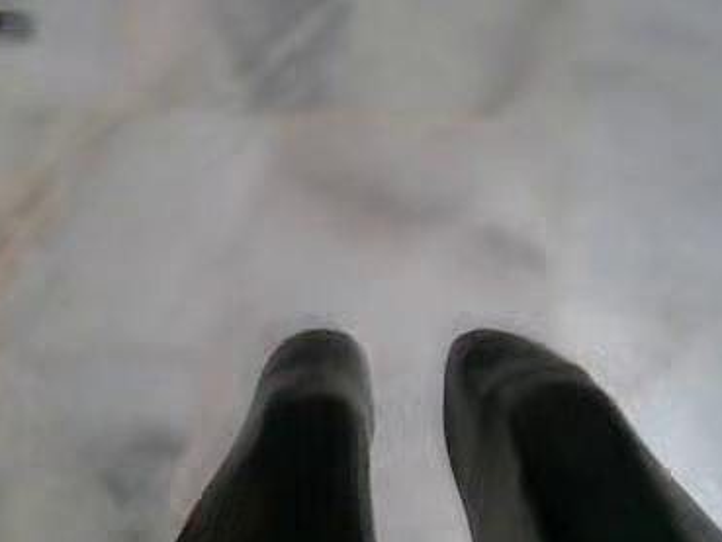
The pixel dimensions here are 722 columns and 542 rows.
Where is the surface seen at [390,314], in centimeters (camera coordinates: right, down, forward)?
(2.4, 3.8, 68.1)

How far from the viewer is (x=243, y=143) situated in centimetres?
76.3

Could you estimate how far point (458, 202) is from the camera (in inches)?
28.60

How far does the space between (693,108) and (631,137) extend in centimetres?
7.9

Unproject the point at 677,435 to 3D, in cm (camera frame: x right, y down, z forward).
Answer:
(25.1, 13.1, 64.2)

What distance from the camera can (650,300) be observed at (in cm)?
68.9

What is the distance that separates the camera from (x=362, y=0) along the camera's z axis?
2.643 feet

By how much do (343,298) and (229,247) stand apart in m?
0.119

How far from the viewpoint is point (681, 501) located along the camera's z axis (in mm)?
68

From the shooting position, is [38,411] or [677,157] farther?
[677,157]

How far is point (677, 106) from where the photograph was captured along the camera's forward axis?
31.43 inches

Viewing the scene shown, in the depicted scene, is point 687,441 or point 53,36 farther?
point 53,36

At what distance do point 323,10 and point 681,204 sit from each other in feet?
1.281

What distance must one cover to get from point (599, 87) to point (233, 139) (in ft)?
1.176

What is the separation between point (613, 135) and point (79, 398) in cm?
55.1

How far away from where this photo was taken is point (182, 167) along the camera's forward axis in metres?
0.759

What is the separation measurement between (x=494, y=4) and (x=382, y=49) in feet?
0.399

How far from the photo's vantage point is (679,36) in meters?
0.822

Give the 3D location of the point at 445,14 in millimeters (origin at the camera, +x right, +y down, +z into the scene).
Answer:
(82, -254, 804)

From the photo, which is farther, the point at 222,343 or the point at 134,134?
the point at 134,134

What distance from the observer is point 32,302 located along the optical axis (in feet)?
2.360
